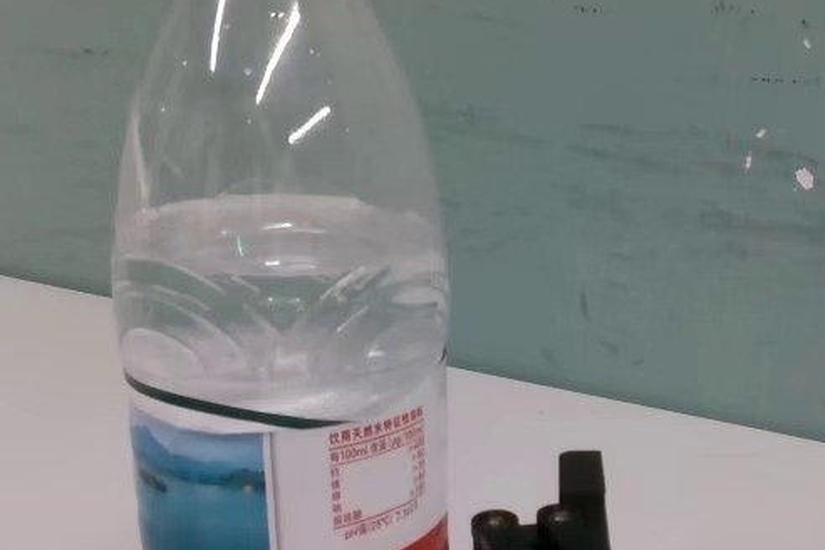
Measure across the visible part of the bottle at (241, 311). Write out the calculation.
Physical size: about 6.1 cm
Edges: (115, 313), (447, 310)
Apparent size = sqrt((447 - 115)^2 + (313 - 310)^2) = 332 px
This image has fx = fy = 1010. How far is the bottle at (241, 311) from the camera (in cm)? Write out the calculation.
Distance = focal length * physical size / apparent size = 1010 * 6.1 / 332 = 18.6 cm
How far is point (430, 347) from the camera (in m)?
0.198
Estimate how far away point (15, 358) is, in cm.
56.3
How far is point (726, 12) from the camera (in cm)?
45.0
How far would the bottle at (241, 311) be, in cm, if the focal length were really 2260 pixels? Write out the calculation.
Distance = focal length * physical size / apparent size = 2260 * 6.1 / 332 = 41.5 cm
